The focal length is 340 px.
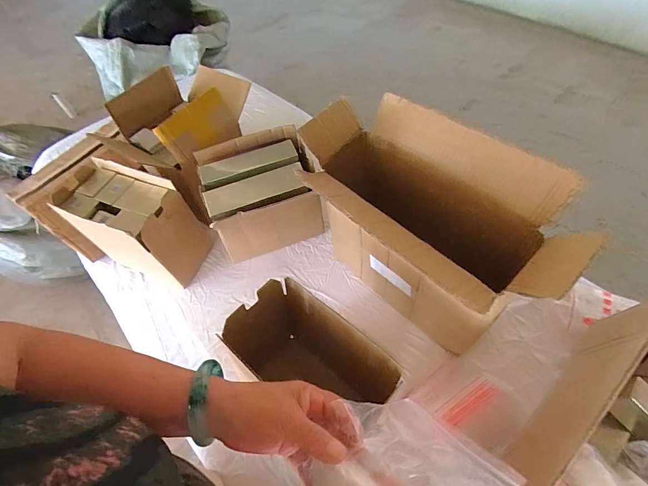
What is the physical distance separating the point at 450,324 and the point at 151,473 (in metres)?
0.478

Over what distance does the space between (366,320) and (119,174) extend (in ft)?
2.021

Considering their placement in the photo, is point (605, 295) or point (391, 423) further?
point (605, 295)

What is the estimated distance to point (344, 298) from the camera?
74.5 centimetres

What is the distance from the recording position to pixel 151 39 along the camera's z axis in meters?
1.617

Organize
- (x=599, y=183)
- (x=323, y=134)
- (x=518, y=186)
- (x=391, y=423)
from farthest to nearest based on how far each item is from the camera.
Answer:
1. (x=599, y=183)
2. (x=323, y=134)
3. (x=518, y=186)
4. (x=391, y=423)

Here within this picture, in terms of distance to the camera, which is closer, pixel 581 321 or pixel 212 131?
pixel 581 321

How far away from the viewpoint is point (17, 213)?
1151mm

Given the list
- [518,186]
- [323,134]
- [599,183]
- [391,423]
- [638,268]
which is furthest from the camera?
[599,183]

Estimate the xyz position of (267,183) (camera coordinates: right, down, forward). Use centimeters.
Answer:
(-10.8, -11.3, 65.0)

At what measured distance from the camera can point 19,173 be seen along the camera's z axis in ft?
3.953

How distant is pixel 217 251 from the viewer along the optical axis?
82.8cm

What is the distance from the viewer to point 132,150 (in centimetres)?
77.1

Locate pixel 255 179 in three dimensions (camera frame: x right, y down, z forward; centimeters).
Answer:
(-13.0, -12.1, 64.9)

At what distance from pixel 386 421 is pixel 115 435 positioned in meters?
0.221

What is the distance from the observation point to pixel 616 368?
1.409 feet

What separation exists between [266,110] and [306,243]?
1.900ft

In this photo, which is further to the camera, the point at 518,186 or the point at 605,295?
the point at 605,295

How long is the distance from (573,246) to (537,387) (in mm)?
337

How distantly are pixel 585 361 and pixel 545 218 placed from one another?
24.3 cm

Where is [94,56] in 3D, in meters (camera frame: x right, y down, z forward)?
(-1.025, -0.834, 1.527)

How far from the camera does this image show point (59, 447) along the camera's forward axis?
0.617ft

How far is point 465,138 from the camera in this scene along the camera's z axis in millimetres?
519
